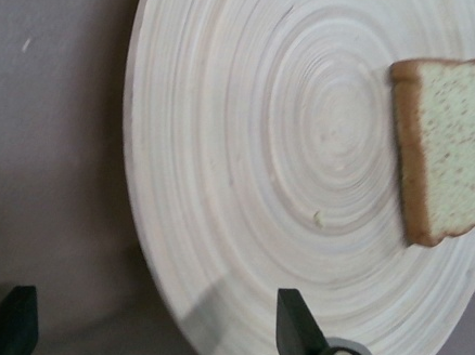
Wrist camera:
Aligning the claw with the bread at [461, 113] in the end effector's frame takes 18.4 centimetres to the right and 7.0 centimetres up.
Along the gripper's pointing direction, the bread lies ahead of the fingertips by 10.3 centimetres.
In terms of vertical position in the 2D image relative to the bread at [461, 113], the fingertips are further down.
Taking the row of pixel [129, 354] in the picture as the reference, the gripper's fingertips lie above it.
